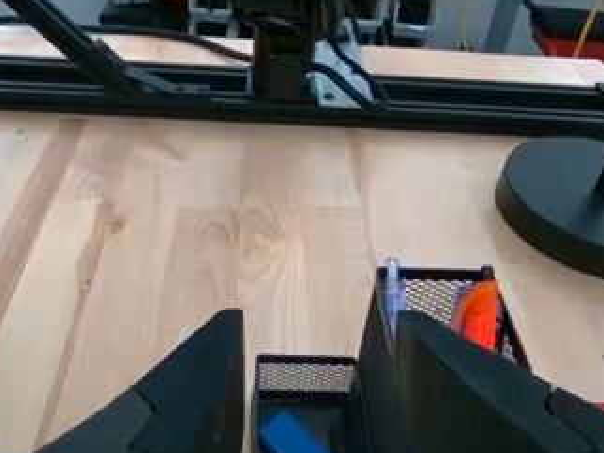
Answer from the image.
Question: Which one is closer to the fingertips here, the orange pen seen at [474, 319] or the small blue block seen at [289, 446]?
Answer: It's the orange pen that's closer.

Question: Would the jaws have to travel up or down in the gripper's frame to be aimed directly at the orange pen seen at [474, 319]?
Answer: Shift down.

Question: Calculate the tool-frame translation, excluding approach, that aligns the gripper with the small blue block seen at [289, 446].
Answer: It's 0.2 inches right and 6.0 inches down.

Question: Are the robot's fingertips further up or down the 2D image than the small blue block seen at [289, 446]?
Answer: In the 2D image, the robot's fingertips appear further up.

